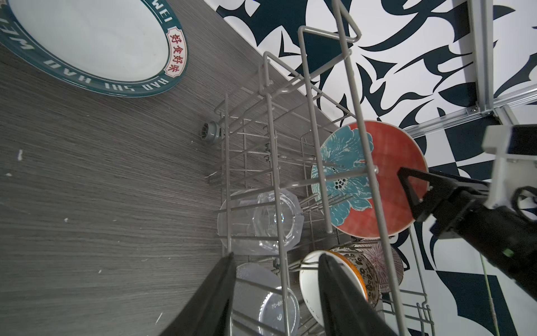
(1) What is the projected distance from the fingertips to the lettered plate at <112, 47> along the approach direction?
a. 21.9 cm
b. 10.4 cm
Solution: a
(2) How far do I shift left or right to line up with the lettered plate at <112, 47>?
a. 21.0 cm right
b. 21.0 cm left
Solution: b
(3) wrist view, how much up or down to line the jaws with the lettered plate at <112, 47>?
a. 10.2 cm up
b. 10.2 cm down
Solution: a
